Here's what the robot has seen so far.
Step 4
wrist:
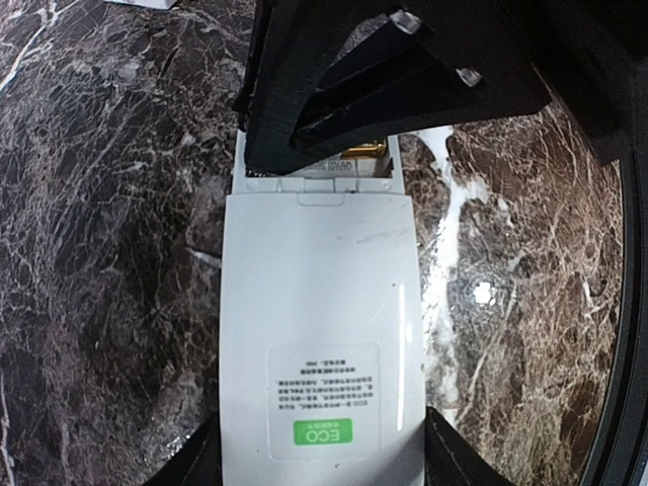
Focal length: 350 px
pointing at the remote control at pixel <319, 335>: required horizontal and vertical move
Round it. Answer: 0 cm left, then 3 cm up
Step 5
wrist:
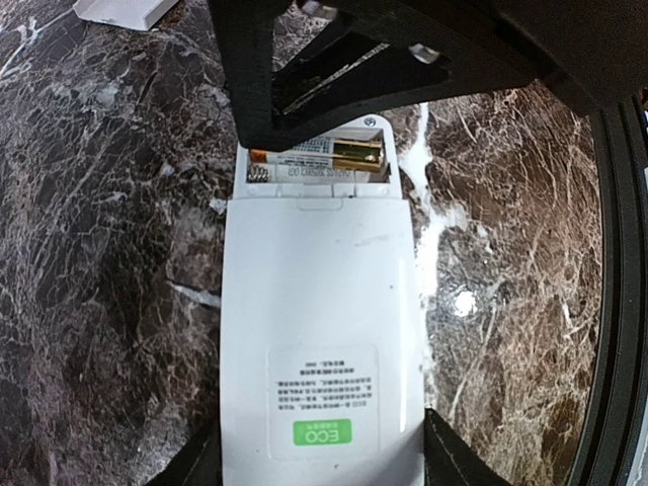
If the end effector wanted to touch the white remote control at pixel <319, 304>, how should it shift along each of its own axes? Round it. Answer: 0 cm left, then 4 cm up, then 1 cm forward
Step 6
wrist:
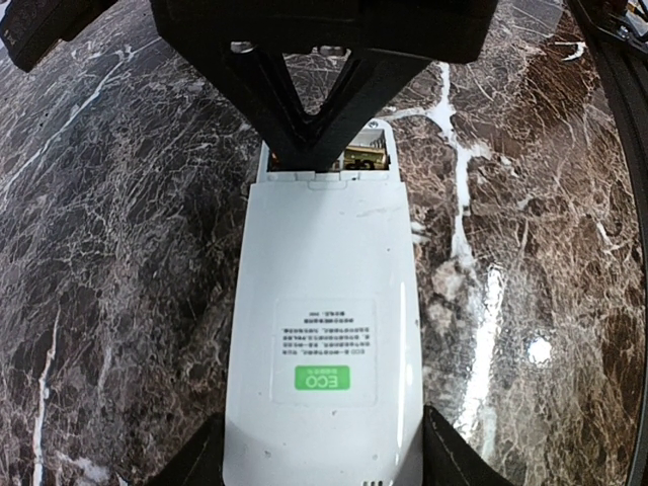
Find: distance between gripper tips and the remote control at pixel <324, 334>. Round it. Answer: 3 cm
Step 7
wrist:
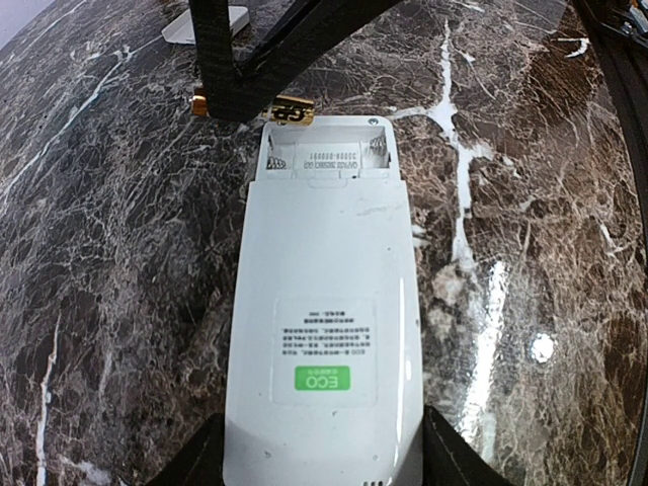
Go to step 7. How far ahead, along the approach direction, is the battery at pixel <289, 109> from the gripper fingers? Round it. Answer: 6 cm
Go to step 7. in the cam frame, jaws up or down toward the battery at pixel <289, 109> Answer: Up
